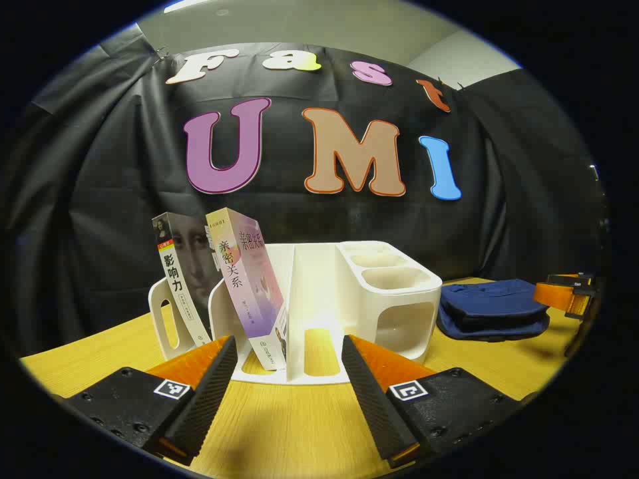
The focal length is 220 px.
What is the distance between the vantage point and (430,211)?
2.126ft

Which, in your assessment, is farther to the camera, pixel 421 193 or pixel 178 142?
pixel 421 193

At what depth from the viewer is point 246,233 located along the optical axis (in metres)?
0.265

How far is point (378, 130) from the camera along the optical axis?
583mm

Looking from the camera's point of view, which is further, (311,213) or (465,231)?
(465,231)

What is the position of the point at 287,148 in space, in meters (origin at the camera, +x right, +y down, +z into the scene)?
(-0.080, -0.282, 0.523)

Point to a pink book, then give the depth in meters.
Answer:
(249, 283), 0.213 meters

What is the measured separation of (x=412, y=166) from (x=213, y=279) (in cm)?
68.6

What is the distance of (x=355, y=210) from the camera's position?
0.597 meters

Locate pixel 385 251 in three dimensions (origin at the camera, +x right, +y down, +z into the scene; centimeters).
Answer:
(11.6, 2.4, 36.3)

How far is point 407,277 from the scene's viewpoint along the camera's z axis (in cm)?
27.5

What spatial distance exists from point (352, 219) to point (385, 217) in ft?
0.361

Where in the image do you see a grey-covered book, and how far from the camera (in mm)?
[182,279], 204 mm

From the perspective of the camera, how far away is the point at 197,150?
48.8 cm

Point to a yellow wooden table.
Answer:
[292,426]

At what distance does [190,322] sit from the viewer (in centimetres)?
20.3

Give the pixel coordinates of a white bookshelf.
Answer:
[325,299]

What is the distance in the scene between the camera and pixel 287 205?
21.87 inches

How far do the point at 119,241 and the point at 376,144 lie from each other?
2.818 ft

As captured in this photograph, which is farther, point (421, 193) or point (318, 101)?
point (421, 193)

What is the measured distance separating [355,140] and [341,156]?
8.1cm
